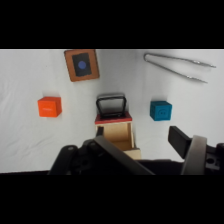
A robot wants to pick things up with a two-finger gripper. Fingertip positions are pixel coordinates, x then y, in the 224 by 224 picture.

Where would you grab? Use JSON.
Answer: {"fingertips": [[157, 121], [158, 98]]}

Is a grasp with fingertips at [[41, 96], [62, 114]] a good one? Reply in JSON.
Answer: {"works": true}

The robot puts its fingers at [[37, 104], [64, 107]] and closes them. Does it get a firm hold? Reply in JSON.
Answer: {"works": true}

